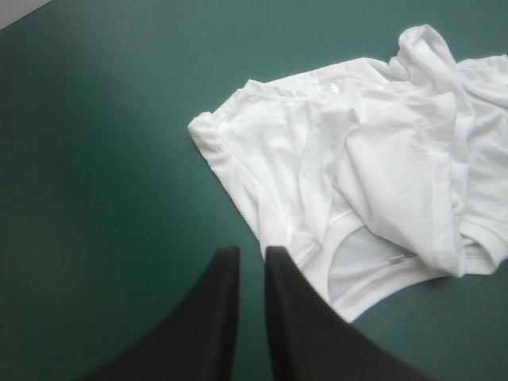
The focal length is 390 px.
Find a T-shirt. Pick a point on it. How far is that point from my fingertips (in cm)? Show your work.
Where the fingertips would meet: at (255, 274), depth: about 12.0 cm
T-shirt: at (357, 158), depth: about 43.9 cm
Forward = object depth - fingertip depth = 43.9 - 12.0 = 31.9 cm
Right of the fingertips: about 11.8 cm
Down from the fingertips: about -4.6 cm
Total distance = sqrt(forward^2 + right^2 + down^2) = sqrt(31.9^2 + 11.8^2 + (-4.6)^2) = 34.3 cm
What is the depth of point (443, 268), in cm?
36.8
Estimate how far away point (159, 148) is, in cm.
48.0
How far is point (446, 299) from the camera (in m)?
0.382
